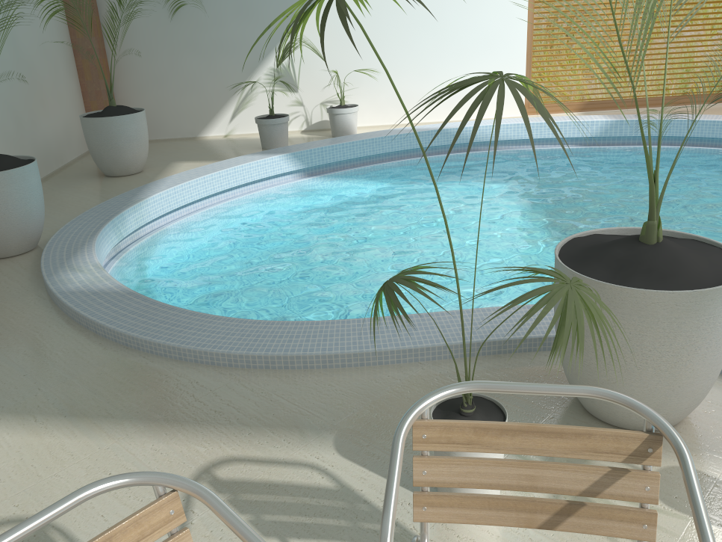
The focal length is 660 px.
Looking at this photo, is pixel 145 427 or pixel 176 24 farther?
pixel 176 24

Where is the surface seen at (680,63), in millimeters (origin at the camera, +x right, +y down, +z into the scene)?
(4446, -2888, 9190)

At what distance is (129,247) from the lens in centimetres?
565

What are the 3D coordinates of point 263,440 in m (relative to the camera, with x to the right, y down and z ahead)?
(-0.38, 0.67, 2.61)

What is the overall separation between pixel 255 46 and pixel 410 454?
23.4 ft

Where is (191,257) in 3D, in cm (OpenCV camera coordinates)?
(-137, -11, 534)

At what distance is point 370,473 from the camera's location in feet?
7.85

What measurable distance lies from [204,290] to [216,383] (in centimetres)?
178

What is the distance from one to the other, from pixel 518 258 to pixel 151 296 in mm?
2677

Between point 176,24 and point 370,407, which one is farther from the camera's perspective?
point 176,24

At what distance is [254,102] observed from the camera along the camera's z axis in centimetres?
873

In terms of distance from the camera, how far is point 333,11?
8.35 m

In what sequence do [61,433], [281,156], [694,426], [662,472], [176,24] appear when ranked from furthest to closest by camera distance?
[176,24] → [281,156] → [61,433] → [694,426] → [662,472]

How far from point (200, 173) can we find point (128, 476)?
5592 mm

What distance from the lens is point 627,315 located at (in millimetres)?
2243

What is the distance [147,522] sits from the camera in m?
1.31

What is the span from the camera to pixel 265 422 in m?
2.73

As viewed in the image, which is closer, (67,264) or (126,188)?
(67,264)

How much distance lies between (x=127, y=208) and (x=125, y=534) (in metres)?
4.66

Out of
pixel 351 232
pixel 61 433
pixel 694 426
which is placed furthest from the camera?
pixel 351 232

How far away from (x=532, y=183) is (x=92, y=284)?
4.51 meters

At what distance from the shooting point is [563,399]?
2754 millimetres

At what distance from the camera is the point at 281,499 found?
2296 mm
